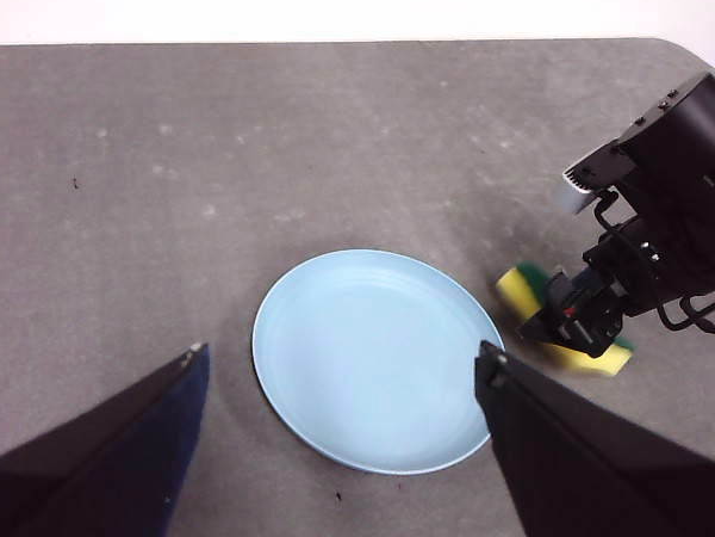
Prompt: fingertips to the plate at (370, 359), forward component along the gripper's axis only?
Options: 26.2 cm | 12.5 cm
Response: 26.2 cm

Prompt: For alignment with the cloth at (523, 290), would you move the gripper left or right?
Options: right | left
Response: right

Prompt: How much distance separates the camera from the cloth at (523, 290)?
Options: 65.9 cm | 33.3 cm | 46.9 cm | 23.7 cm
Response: 46.9 cm

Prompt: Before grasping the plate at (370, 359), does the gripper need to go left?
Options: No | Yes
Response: No

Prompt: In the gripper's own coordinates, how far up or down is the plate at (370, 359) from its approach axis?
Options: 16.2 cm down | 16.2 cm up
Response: 16.2 cm down

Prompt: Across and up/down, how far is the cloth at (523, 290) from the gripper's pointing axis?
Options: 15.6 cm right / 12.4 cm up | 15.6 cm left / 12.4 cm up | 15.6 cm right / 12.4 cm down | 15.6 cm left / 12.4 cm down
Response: 15.6 cm right / 12.4 cm down

